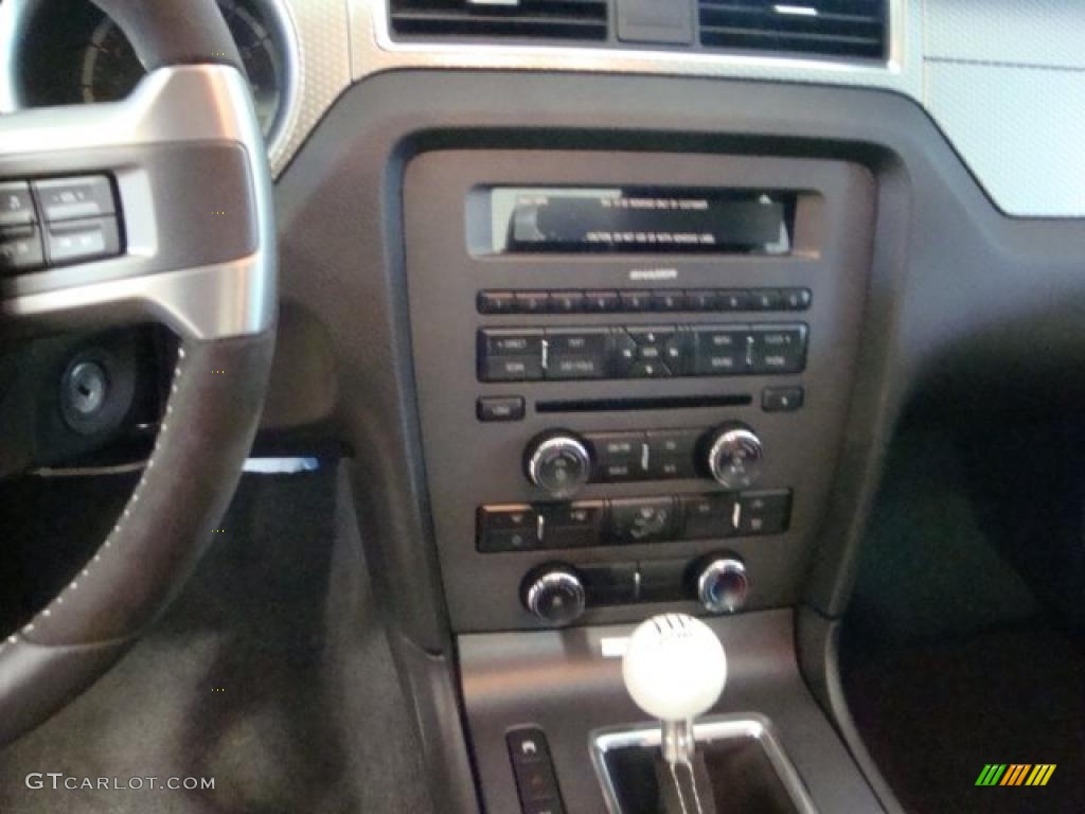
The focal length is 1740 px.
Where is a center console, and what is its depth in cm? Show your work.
Pixel: (628, 375)
Opposite edges: (544, 626), (699, 157)
Span in pixels = √((699 − 544)² + (626 − 157)²) = 494 px
Physical span ≈ 28.4 cm
Distance = focal length × physical span / span in pixels = 1740 × 28.4 / 494 = 100.0 cm
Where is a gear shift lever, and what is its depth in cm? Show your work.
Pixel: (675, 676)
Opposite edges: (671, 614), (680, 762)
Span in pixels = √((680 − 671)² + (762 − 614)²) = 148 px
Physical span ≈ 7.6 cm
Distance = focal length × physical span / span in pixels = 1740 × 7.6 / 148 = 89.4 cm
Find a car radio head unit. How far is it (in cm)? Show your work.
Pixel: (627, 219)
Opposite edges: (467, 219), (789, 223)
Span in pixels = √((789 − 467)² + (223 − 219)²) = 322 px
Physical span ≈ 18.0 cm
Distance = focal length × physical span / span in pixels = 1740 × 18.0 / 322 = 97.3 cm
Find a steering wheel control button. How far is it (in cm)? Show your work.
Pixel: (75, 197)
Opposite edges: (37, 197), (111, 196)
Span in pixels = √((111 − 37)² + (197 − 196)²) = 74 px
Physical span ≈ 3.3 cm
Distance = focal length × physical span / span in pixels = 1740 × 3.3 / 74 = 77.6 cm
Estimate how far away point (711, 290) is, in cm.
98.6
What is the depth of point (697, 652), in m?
0.884
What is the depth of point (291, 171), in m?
0.912
